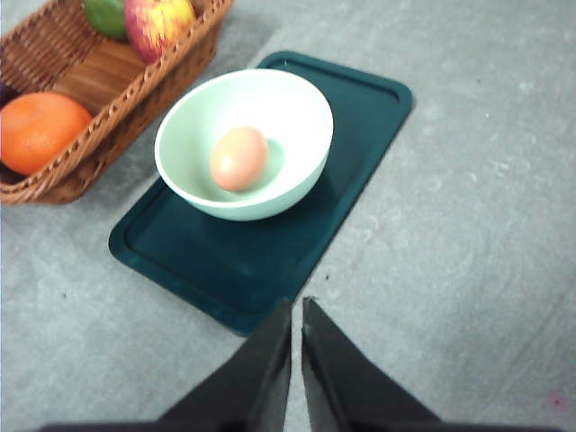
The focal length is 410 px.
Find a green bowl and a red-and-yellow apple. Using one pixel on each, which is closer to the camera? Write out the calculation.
Green bowl: at (276, 103), depth ≈ 33.8 cm
Red-and-yellow apple: at (157, 22), depth ≈ 37.4 cm
Compare the depths: 33.8 < 37.4
Answer: green bowl
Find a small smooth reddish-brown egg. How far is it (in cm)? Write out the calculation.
Location: (238, 157)
Opposite edges: (215, 182), (262, 135)
Size in pixels = sqrt((262 - 215)^2 + (182 - 135)^2) = 66 px
Actual size ≈ 5.5 cm
Depth = focal length * actual size / size in pixels = 410 * 5.5 / 66 = 34.2 cm
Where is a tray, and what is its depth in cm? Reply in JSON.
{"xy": [232, 269], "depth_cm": 31.1}
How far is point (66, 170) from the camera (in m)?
0.310
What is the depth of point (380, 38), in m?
0.432
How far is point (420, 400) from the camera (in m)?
0.253
